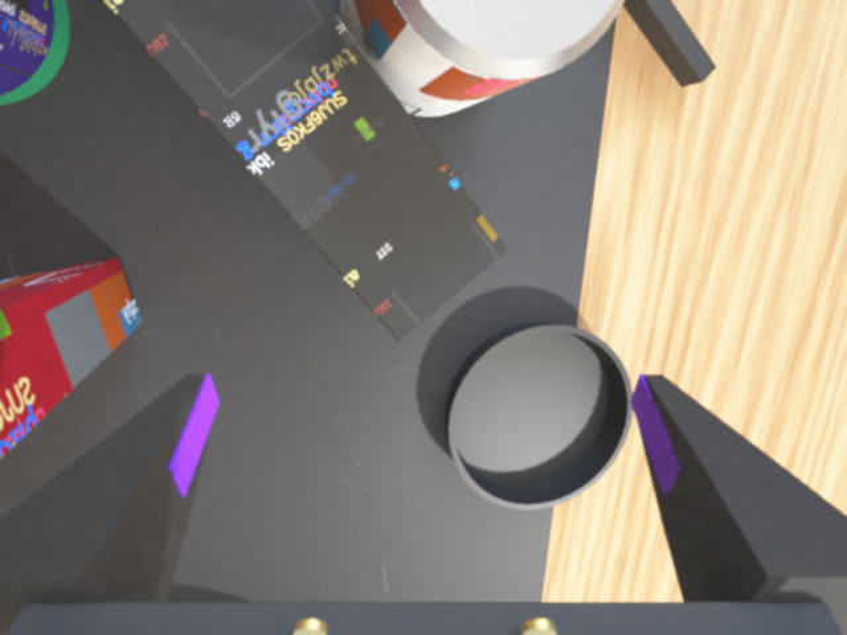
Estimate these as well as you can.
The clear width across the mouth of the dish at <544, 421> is 93 millimeters.
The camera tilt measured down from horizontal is 71°.
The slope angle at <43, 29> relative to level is 90°.
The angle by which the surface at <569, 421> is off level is 0°.
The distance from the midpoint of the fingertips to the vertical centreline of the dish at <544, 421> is 113 millimeters.
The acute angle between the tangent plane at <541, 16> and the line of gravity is 90°.
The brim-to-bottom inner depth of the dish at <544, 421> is 16 millimeters.
